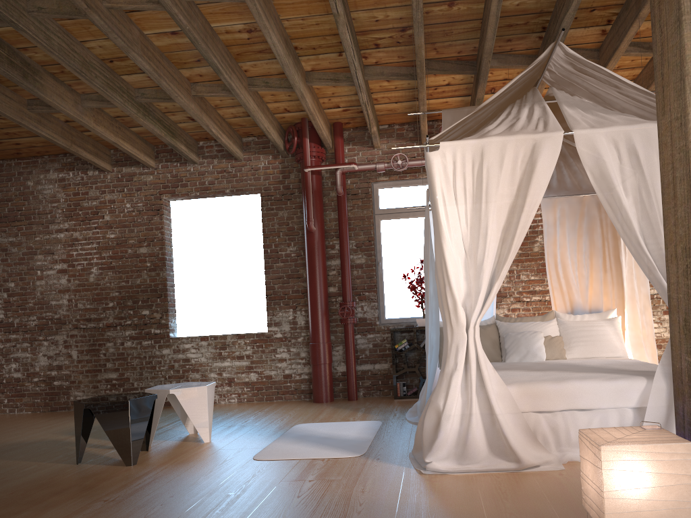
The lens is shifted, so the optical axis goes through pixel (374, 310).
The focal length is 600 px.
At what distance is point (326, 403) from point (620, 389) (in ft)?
12.9

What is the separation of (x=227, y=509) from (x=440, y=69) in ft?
14.8

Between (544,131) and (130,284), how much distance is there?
5842 mm

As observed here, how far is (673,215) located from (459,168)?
1.79 meters

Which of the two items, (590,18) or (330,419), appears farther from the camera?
(330,419)

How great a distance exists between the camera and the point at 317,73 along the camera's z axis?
589 centimetres

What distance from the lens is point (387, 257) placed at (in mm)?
7485

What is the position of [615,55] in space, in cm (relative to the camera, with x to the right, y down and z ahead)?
(214, -227, 531)

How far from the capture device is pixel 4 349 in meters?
7.89

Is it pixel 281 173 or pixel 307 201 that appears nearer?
pixel 307 201

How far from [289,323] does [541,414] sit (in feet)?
13.9

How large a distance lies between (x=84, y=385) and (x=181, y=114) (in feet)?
12.2

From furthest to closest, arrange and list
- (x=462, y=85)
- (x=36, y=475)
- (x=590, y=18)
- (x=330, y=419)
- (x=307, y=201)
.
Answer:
(x=307, y=201), (x=462, y=85), (x=330, y=419), (x=590, y=18), (x=36, y=475)

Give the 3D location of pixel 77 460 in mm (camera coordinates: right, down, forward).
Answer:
(-2260, 1143, 4536)

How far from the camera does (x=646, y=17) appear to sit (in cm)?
522

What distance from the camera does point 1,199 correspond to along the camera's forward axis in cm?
790

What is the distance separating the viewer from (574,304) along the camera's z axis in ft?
19.3

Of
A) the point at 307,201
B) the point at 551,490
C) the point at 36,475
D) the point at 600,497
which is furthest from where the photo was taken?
the point at 307,201

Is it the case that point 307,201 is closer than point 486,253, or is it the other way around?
point 486,253

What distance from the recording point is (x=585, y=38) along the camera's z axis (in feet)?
18.1

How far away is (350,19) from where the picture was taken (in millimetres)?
4870

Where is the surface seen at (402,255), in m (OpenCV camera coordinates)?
(0.34, -0.69, 7.47)

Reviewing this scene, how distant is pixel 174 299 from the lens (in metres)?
7.87
